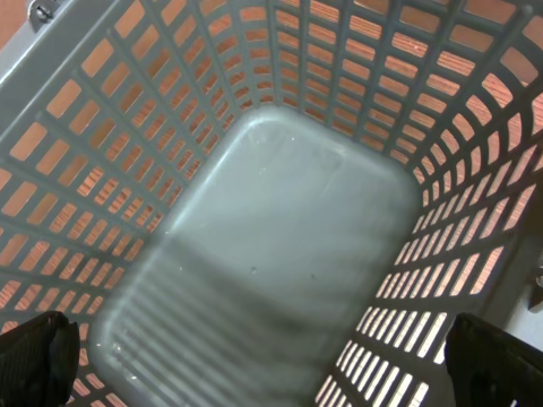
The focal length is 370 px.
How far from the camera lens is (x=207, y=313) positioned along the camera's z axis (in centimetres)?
38.9

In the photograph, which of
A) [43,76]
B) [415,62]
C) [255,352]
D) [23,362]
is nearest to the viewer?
[23,362]

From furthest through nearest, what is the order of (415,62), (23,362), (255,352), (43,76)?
(255,352) > (415,62) > (43,76) > (23,362)

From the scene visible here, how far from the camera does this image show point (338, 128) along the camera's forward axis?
42.1 cm

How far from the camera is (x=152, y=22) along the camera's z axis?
0.256 metres

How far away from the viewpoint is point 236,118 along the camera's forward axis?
0.432 m

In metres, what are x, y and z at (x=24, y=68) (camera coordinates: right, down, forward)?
(-0.134, -0.073, 0.189)

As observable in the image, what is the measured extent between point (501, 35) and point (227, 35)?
0.209m

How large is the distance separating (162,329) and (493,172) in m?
0.337

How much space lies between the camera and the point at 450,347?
96mm

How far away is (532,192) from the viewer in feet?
0.608

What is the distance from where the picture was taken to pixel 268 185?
42.5 cm

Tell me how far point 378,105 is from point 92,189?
262mm

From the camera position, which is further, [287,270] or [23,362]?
[287,270]

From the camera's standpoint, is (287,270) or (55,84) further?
(287,270)

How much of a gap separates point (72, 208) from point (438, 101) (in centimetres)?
30.5

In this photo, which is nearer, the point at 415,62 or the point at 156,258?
the point at 415,62

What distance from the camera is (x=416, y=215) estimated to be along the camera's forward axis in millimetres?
398

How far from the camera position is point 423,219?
14.52 inches

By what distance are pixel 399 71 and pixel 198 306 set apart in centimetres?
29.7

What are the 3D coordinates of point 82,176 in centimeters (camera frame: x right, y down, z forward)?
(-14.4, -2.0, 26.9)

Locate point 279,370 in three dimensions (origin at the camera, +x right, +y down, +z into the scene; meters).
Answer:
(0.008, 0.167, 0.367)

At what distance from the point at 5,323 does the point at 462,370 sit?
307 millimetres
